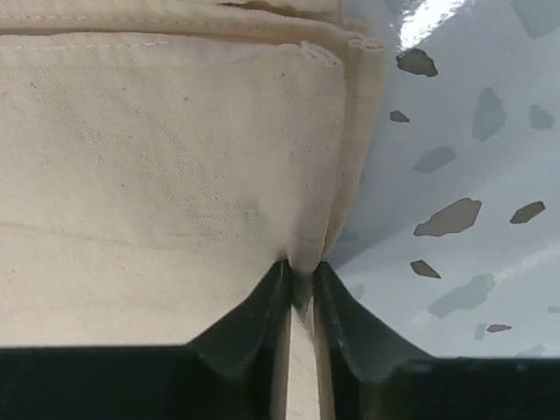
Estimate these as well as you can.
- Estimate depth: the spot at pixel (x=519, y=125). In cm, please. Round it.
- Roughly 11 centimeters.
- Does the spot at pixel (x=14, y=74) fall at a range of less than 5 centimeters from the camera? (yes/no)
- No.
- Report the depth value at the spot at pixel (x=248, y=32). In cm, please. Round it.
- Roughly 10 centimeters.
- Tell me how far into the scene the spot at pixel (x=328, y=100) sits, measured from the camera. In cm, please. Round it.
- Roughly 11 centimeters.
- What is the distance between the camera and the spot at pixel (x=510, y=135), in cm? Round it.
- Roughly 12 centimeters.
- Find the real distance, not the image one, between the spot at pixel (x=467, y=148) and the spot at pixel (x=248, y=32). In cm, please. Round it.
- Roughly 6 centimeters.
